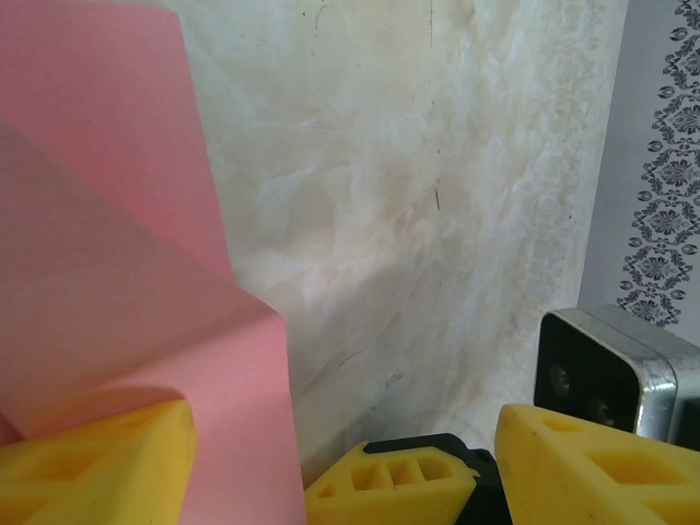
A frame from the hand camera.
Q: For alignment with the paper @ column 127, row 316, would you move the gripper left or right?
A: For the paper @ column 127, row 316, it's left.
